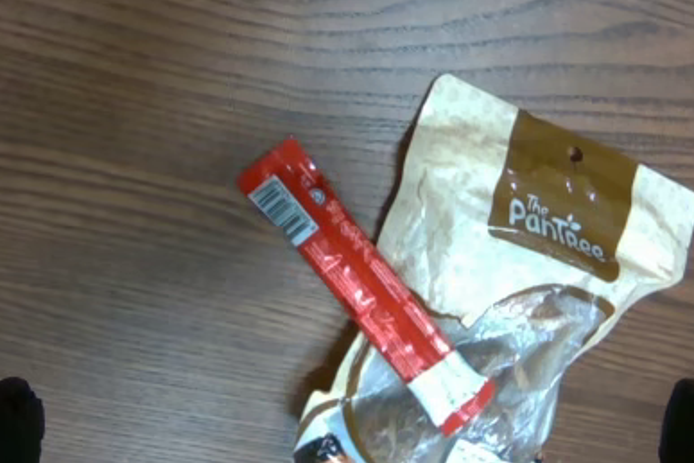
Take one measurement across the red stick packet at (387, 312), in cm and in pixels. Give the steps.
Actual span ≈ 15.6 cm
Endpoints: (262, 159), (473, 416)
Apparent span = √((473 - 262)² + (416 - 159)²) = 333 px
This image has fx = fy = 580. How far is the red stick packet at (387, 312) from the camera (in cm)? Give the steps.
Distance from the camera = focal length · actual span / apparent span = 580 · 15.6 / 333 = 27.2 cm
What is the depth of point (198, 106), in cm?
25.8
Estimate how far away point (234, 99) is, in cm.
25.9
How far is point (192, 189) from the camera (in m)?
0.266
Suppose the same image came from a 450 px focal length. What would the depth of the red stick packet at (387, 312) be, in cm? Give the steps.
Distance from the camera = focal length · actual span / apparent span = 450 · 15.6 / 333 = 21.1 cm
